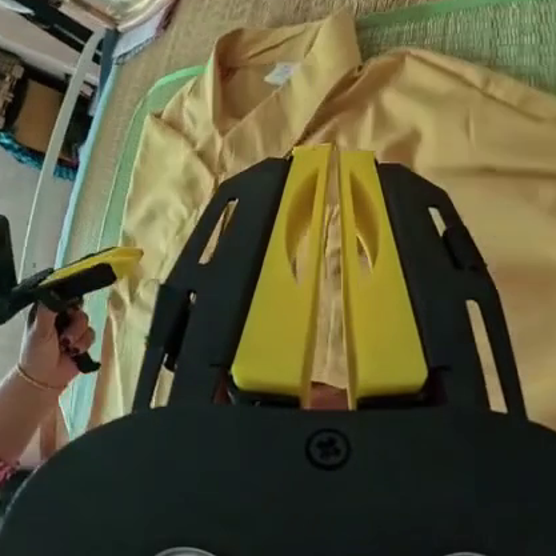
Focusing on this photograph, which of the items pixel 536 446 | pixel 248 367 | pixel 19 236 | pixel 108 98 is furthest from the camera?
pixel 19 236

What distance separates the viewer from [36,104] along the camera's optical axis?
2.080 m

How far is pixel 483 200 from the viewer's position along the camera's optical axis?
208 millimetres

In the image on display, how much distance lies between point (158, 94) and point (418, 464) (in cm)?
75.9

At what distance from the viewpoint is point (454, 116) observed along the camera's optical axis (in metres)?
0.215

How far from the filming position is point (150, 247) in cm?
57.0

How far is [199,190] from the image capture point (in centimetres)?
47.0

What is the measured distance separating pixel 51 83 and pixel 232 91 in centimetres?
252.6

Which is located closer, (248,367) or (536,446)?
(536,446)

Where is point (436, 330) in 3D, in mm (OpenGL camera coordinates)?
(30, -11, -70)

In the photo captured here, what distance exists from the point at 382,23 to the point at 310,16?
0.115 meters

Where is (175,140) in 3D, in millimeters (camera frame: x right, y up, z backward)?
(-160, 197, -533)

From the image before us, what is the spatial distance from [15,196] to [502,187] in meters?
3.554

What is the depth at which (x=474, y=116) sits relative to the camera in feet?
0.675

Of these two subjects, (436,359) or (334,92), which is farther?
(334,92)

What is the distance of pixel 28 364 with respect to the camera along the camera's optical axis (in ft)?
1.223

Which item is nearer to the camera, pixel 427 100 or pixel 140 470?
pixel 140 470

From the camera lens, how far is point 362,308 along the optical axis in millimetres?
76

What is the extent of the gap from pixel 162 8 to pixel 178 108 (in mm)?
382

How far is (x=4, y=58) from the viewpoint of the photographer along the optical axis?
172.7 centimetres

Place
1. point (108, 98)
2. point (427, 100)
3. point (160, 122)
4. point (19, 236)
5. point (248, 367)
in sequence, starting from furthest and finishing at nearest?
point (19, 236)
point (108, 98)
point (160, 122)
point (427, 100)
point (248, 367)

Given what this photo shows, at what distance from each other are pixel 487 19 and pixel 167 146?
0.484m

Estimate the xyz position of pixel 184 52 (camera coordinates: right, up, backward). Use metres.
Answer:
(-0.185, 0.394, -0.590)
